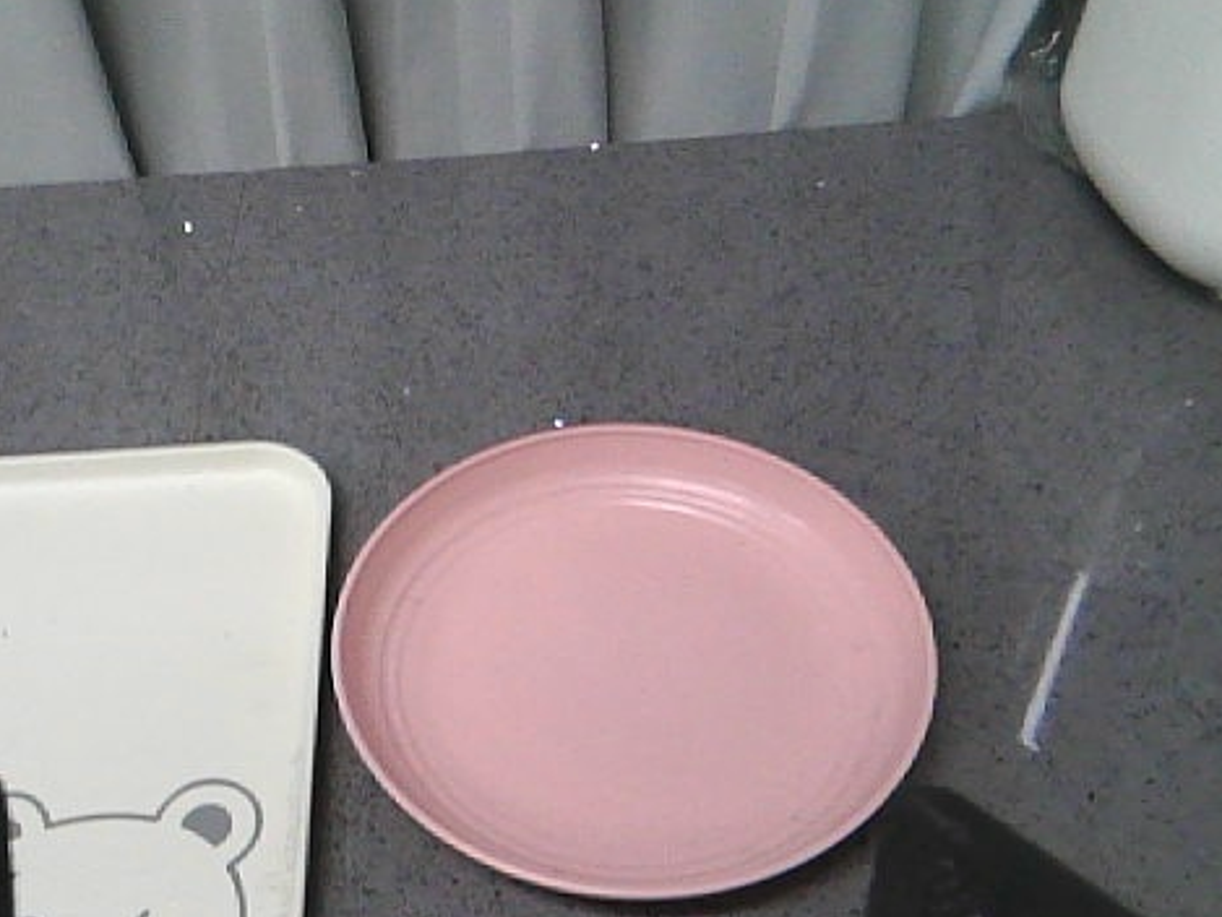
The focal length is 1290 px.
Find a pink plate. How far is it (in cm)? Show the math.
Location: (637, 657)
Opposite edges: (334, 661), (934, 661)
Apparent size = 934 − 334 = 600 px
Real size ≈ 19.5 cm
Distance = focal length × real size / apparent size = 1290 × 19.5 / 600 = 41.9 cm
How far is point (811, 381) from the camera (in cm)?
55.7
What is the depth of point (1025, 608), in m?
0.47
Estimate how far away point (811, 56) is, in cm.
66.4
